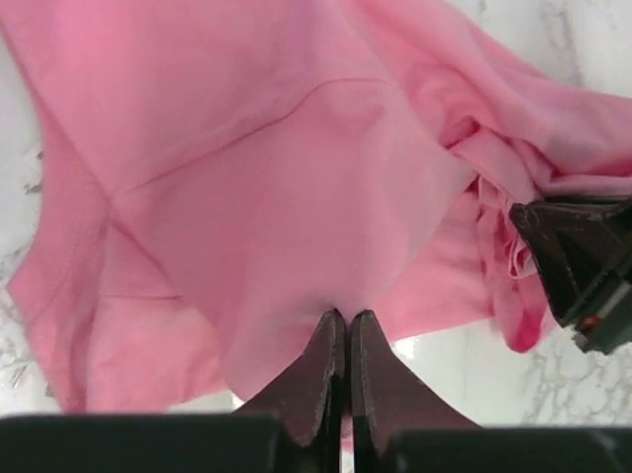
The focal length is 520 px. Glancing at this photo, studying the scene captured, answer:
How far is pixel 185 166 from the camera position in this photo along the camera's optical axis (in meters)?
0.238

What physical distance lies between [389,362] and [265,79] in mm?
163

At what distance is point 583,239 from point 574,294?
0.029 m

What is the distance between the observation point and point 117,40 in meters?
0.235

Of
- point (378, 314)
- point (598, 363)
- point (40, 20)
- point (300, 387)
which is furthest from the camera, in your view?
point (598, 363)

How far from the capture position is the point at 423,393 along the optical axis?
0.279ft

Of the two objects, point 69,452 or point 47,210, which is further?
point 47,210

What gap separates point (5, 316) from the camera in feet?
0.762

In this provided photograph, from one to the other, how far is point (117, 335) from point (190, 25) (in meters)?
0.142

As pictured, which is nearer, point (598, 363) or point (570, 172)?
point (570, 172)

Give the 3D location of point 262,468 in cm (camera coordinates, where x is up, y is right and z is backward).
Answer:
(-1.6, -0.4, -3.6)

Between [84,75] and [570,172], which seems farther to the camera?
[570,172]

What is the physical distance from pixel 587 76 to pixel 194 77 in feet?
0.936

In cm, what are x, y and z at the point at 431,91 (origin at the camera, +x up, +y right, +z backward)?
(7.7, 6.1, -27.5)

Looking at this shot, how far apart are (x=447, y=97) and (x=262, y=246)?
0.138 m

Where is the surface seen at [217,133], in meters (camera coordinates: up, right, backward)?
(0.045, -0.043, -0.234)

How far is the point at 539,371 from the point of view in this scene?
36.6 centimetres

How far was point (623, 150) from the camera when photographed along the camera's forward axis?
280mm

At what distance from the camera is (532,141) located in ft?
0.894

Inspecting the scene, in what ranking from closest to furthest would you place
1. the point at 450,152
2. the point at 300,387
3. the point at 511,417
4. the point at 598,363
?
the point at 300,387, the point at 450,152, the point at 511,417, the point at 598,363

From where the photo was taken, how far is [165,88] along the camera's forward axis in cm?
24.0

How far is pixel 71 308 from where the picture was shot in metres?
0.237

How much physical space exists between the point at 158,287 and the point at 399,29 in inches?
6.79
